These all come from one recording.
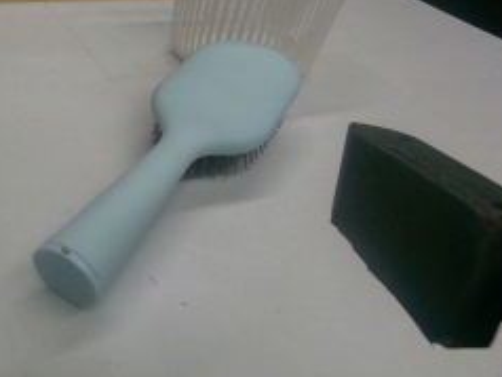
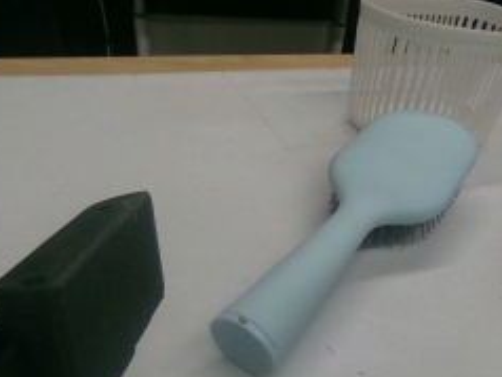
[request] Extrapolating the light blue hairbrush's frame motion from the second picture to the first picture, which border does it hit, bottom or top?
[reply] top
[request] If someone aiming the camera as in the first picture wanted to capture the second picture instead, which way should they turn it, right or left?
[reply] left
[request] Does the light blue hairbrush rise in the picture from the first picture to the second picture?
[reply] no
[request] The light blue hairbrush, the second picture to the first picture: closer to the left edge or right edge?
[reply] left edge
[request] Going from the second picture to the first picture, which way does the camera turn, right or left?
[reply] right
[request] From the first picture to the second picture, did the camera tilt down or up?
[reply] up
